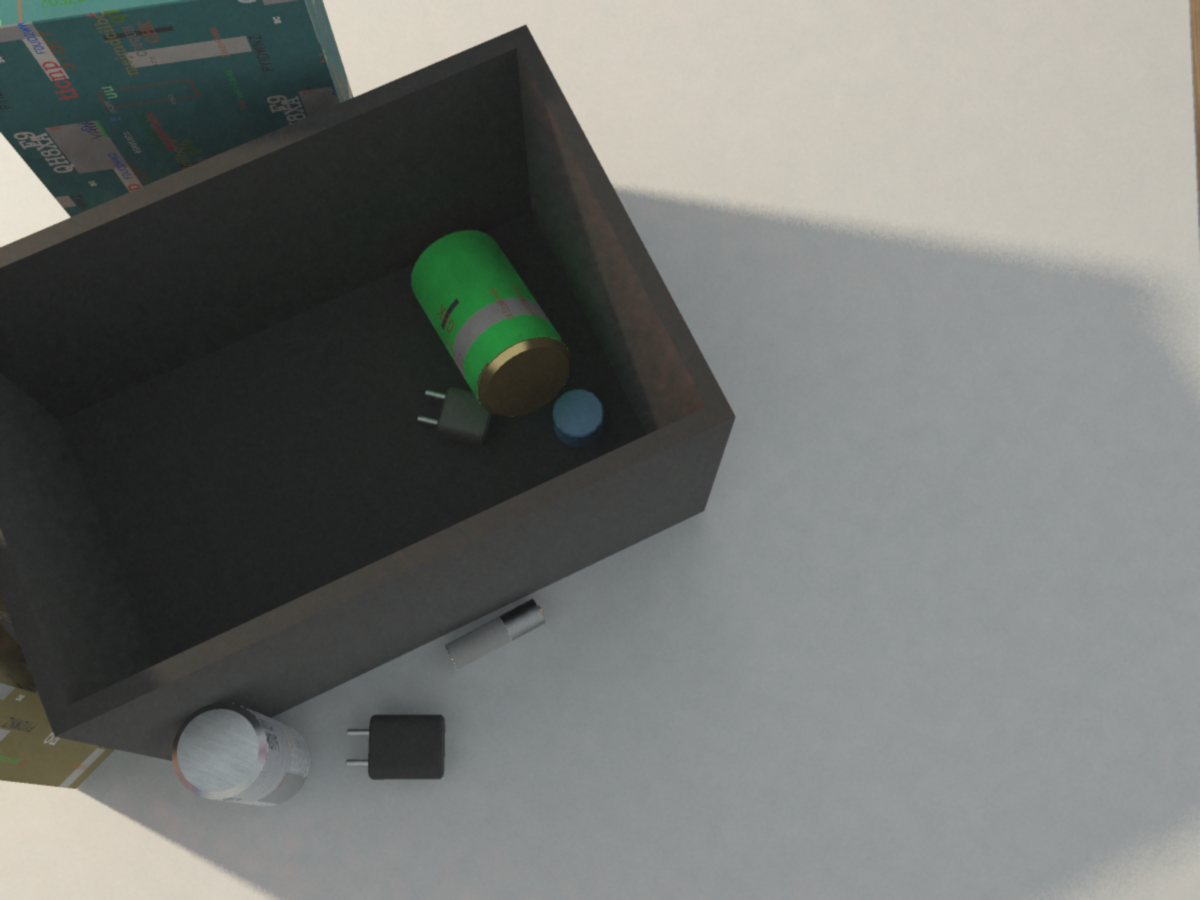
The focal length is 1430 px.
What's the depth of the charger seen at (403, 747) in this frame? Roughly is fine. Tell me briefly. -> The charger seen at (403, 747) sits 0.90 m from the camera.
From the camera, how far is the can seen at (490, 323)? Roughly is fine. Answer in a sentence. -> The can seen at (490, 323) is at a depth of 0.90 m.
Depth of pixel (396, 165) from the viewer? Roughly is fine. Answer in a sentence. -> The distance between the camera and pixel (396, 165) comes out to 0.87 m.
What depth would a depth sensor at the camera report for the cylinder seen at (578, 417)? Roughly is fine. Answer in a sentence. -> The estimated depth of the cylinder seen at (578, 417) from the camera is 0.95 m.
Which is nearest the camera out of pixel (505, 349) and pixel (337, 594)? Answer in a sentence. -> Pixel (505, 349) and pixel (337, 594) differ in depth, and the closer of them is pixel (337, 594).
